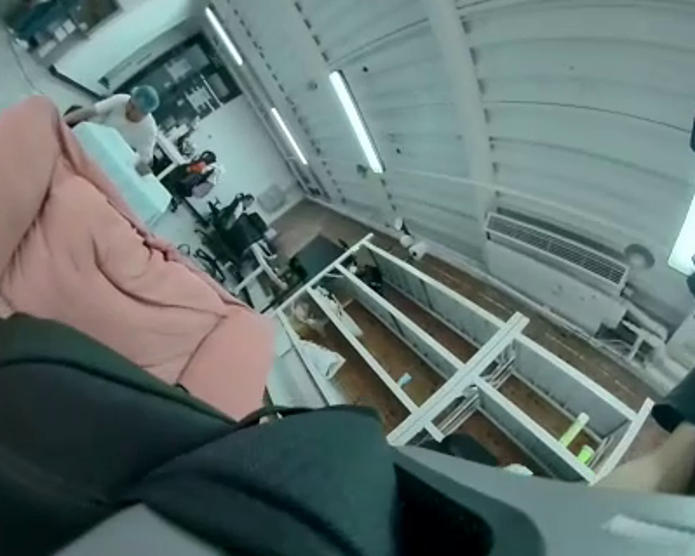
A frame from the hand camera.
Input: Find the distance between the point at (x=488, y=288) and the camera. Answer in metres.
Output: 2.694 m
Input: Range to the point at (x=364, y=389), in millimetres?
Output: 2509 mm
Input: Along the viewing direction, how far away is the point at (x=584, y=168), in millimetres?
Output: 1405 mm
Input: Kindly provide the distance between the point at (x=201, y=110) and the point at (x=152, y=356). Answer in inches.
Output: 245.7 in
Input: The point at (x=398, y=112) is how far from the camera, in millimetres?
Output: 2741 mm
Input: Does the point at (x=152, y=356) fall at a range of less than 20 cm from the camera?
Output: No
